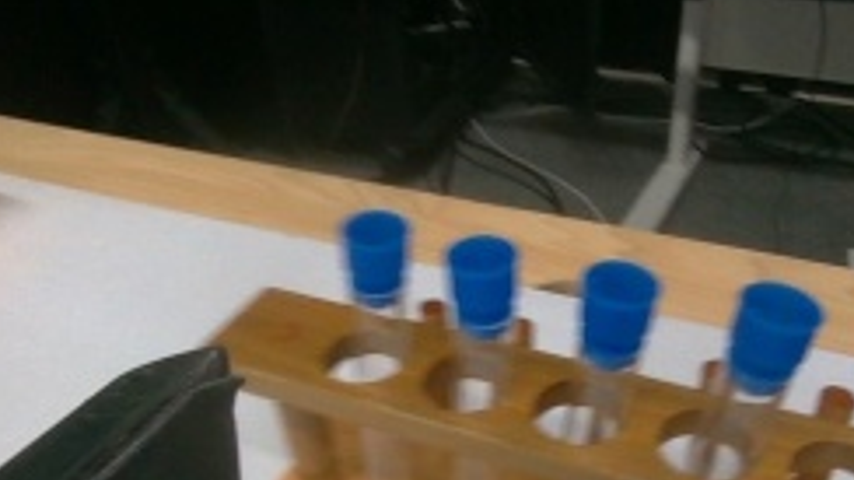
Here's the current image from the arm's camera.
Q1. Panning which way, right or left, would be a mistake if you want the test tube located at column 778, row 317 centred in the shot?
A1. left

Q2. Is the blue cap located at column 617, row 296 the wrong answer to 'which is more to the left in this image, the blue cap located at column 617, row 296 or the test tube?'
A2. no

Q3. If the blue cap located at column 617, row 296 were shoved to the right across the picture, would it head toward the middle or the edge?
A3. the edge

